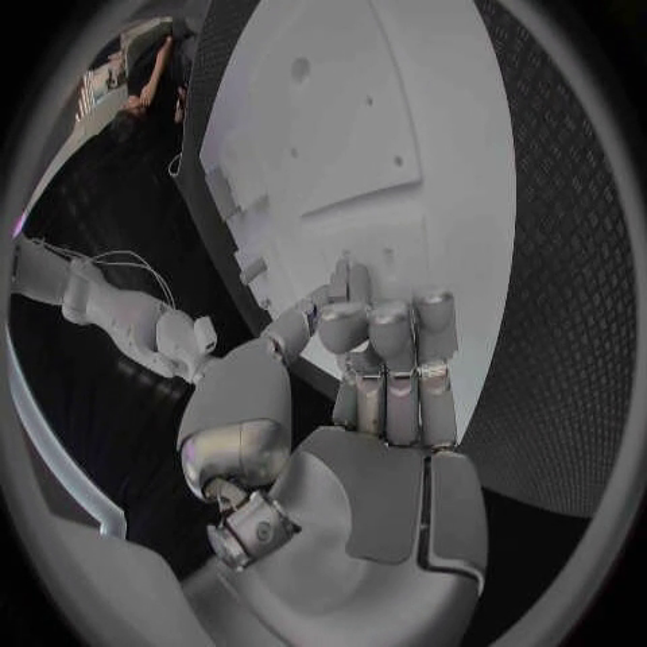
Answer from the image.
how far away is the spot at (353, 240) from the spot at (256, 295)
(A) 0.9 inches
(B) 2.0 inches
(C) 9.9 inches
(D) 4.5 inches
C
Depth difference? the spot at (256, 295) vs. the spot at (359, 158).
(A) 9.4 inches
(B) 43.0 inches
(C) 92.1 inches
(D) 20.1 inches
A
I want to know how far the spot at (275, 162) is from the camera.
(A) 5.6 inches
(B) 1.8 inches
(C) 3.2 inches
(D) 9.7 inches
A
Compute the depth of the spot at (394, 403) in camera coordinates.
(A) 25.3 inches
(B) 12.8 inches
(C) 6.5 inches
(D) 3.3 inches
D
Please report the distance between the lens and the spot at (353, 240).
(A) 5.1 inches
(B) 3.4 inches
(C) 2.3 inches
(D) 1.5 inches
A
I need to know: is the spot at (263, 270) nearer the camera than the spot at (384, 264) is?
(A) No
(B) Yes
A
